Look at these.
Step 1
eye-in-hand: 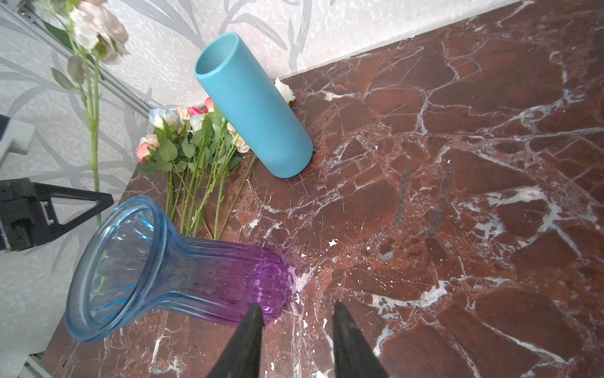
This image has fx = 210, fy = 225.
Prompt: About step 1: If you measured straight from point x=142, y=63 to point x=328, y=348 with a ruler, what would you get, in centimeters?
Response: ~83.0 centimeters

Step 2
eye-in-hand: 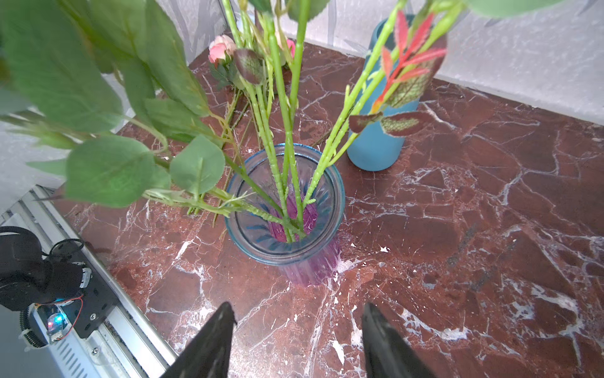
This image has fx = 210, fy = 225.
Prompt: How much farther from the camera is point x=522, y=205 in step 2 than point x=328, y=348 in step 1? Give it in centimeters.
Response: 8.1 centimeters

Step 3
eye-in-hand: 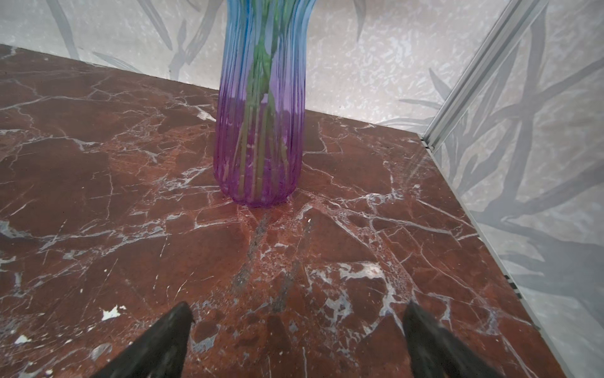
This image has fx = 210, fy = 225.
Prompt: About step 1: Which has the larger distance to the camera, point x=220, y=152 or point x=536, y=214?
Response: Point x=220, y=152

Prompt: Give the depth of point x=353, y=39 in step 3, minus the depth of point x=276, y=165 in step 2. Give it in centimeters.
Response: 22.0 centimeters

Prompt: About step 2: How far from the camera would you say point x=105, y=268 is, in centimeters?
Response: ~41.5 centimeters

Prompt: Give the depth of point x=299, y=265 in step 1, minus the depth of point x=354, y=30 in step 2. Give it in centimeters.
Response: -22.4 centimeters

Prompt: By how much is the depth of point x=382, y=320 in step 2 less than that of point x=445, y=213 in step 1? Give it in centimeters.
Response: 19.5 centimeters

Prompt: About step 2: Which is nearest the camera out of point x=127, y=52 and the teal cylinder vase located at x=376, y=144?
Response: Point x=127, y=52

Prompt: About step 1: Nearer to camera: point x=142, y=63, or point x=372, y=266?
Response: Point x=372, y=266

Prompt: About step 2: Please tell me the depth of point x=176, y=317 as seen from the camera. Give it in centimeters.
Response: ~35.9 centimeters

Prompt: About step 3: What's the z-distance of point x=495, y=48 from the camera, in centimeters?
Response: ~38.3 centimeters

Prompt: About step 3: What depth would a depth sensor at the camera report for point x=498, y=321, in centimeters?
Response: ~22.1 centimeters

